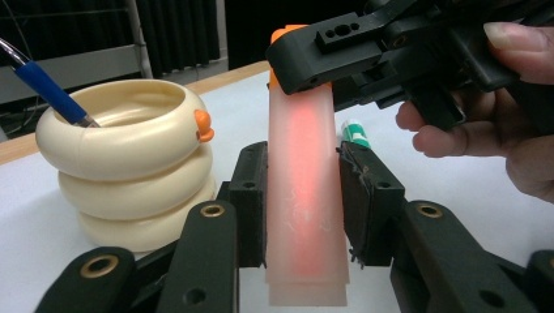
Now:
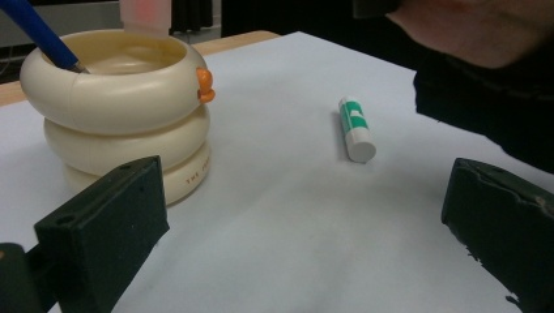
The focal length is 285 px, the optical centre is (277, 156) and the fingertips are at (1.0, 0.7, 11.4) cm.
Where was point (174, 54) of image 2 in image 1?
[175, 98]
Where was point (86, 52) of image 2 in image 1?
[95, 104]
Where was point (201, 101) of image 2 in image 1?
[201, 141]
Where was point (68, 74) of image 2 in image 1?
[77, 130]
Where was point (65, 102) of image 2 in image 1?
[75, 155]
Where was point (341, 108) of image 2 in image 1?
[344, 132]
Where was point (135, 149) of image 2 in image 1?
[141, 191]
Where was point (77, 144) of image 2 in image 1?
[88, 192]
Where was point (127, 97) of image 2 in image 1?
[129, 145]
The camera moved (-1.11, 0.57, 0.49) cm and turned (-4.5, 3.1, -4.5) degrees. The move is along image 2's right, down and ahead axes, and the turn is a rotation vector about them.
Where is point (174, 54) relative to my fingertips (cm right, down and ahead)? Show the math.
Match in image 1: (175, 98)
Lens distortion: small
Without the rotation = (175, 98) rotated by (4.5, -3.1, 4.5) degrees = (161, 64)
Parallax in x = 161 − 174 = -13 px
Pixels from centre = 161 − 277 = -116 px
Depth = (focal length × move right − pixels from centre × move ahead) / parallax = (285 × (-1.11) − (-116) × 0.49) / (-13) = (-316.35 − (-56.84)) / (-13) = -259.51 / (-13) = 20.0 cm
Right of the camera ≈ -7.2 cm
Down from the camera ≈ -7.3 cm
From the fingertips = (right, down, depth) − fingertips = (-7.2, -7.3, 20.0) − (1.0, 0.7, 11.4) = (-8.2, -8.0, 8.6) cm
Would closing now pinch that exact spot? no
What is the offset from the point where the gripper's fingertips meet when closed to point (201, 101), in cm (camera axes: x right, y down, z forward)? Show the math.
Match in image 1: (201, 141)
Lens distortion: small
Without the rotation = (201, 141) rotated by (4.5, -3.1, 4.5) degrees = (186, 111)
Parallax in x = 186 − 201 = -15 px
Pixels from centre = 186 − 277 = -91 px
Depth = (focal length × move right − pixels from centre × move ahead) / parallax = (285 × (-1.11) − (-91) × 0.49) / (-15) = (-316.35 − (-44.59)) / (-15) = -271.76 / (-15) = 18.1 cm
Right of the camera = (x − centre x) × depth / focal length = (201 − 277) × 18.1 / 285 = -4.8 cm
Down from the camera = (y − centre y) × depth / focal length = (101 − 156) × 18.1 / 285 = -3.5 cm
From the fingertips = (right, down, depth) − fingertips = (-4.8, -3.5, 18.1) − (1.0, 0.7, 11.4) = (-5.8, -4.2, 6.7) cm
Would closing now pinch that exact spot? no
